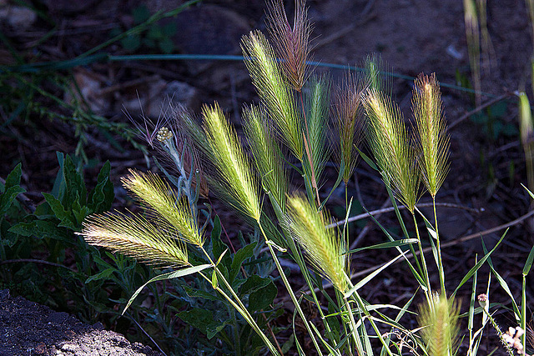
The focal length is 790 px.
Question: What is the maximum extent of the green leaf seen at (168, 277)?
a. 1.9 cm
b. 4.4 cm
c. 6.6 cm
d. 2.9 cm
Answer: c

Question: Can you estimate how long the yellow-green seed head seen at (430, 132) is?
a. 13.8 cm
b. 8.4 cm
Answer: b

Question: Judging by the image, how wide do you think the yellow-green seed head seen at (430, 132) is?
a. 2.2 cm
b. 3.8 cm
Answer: a

